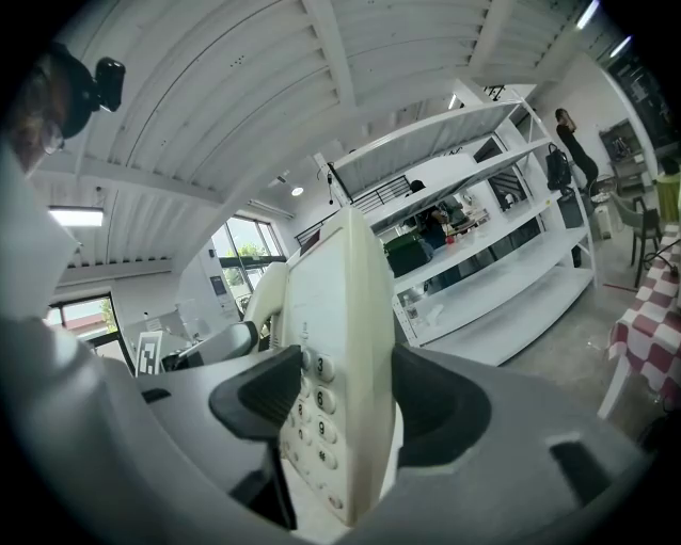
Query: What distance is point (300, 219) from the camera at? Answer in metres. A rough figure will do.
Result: 7.59 metres
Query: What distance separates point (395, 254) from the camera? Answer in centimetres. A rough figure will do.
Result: 107 centimetres
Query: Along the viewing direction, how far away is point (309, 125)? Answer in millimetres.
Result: 1369 millimetres
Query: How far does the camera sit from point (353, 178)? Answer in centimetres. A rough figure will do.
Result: 115 centimetres
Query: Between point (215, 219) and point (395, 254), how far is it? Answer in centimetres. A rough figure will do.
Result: 230 centimetres
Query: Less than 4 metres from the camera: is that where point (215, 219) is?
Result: Yes
